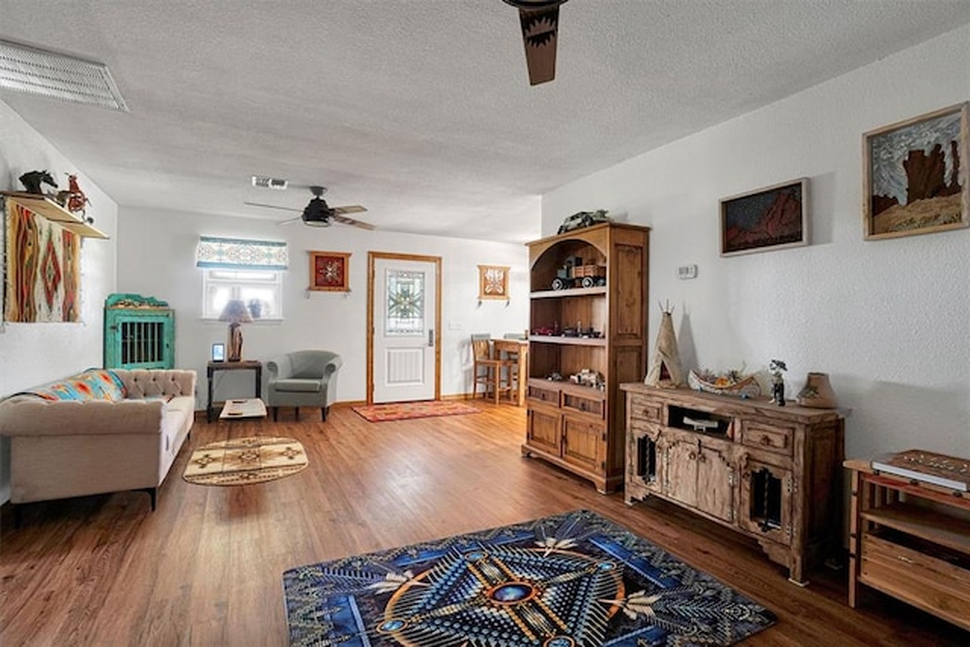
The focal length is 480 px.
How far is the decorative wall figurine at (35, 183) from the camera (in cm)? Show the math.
Edge pixels: (20, 182), (56, 182)
Real size ~ 23.4 cm
Apparent size = 56 - 20 = 36 px
Depth = focal length * real size / apparent size = 480 * 23.4 / 36 = 312.0 cm
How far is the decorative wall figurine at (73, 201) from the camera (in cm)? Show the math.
Edge pixels: (66, 175), (93, 223)
Real size ~ 41.0 cm
Apparent size = sqrt((93 - 66)**2 + (223 - 175)**2) = 55 px
Depth = focal length * real size / apparent size = 480 * 41.0 / 55 = 357.8 cm
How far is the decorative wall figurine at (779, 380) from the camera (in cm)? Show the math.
Edge pixels: (778, 359), (778, 405)
Real size ~ 25.4 cm
Apparent size = 405 - 359 = 46 px
Depth = focal length * real size / apparent size = 480 * 25.4 / 46 = 265.0 cm
